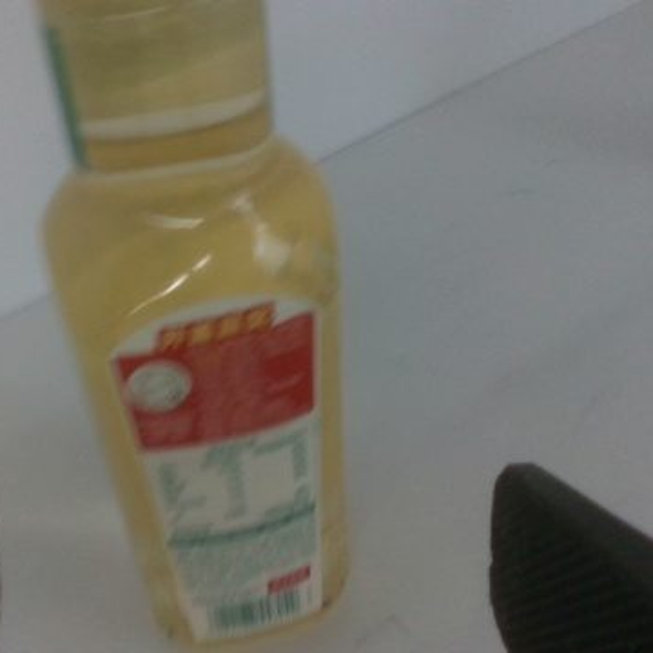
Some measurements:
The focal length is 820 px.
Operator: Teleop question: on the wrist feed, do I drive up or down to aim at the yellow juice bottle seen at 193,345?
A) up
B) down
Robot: A
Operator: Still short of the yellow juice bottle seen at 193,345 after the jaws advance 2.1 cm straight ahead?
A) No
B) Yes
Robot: B
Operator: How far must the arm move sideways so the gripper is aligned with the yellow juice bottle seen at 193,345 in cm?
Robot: 1 cm left
